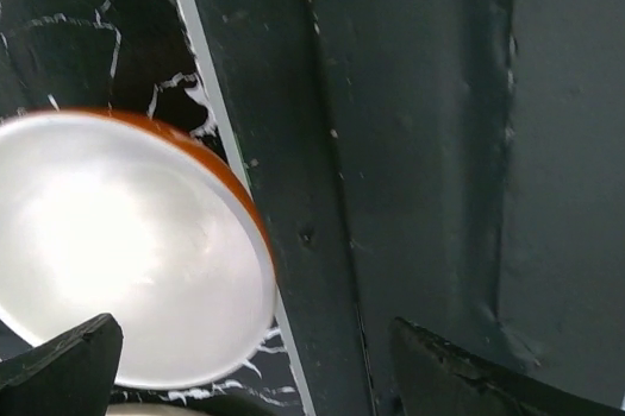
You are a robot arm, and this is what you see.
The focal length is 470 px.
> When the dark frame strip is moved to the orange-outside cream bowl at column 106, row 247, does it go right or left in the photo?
Left
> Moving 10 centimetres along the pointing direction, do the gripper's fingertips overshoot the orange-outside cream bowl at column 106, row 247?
Yes
